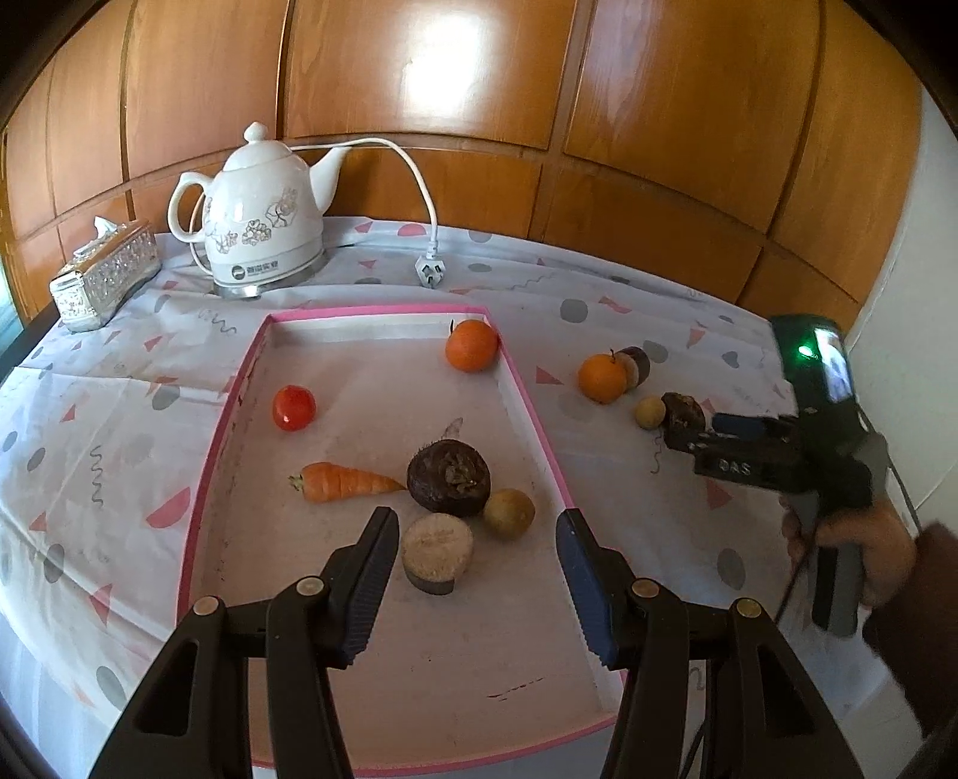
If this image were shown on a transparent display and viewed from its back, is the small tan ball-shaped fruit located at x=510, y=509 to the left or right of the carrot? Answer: left
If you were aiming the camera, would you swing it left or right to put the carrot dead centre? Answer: left
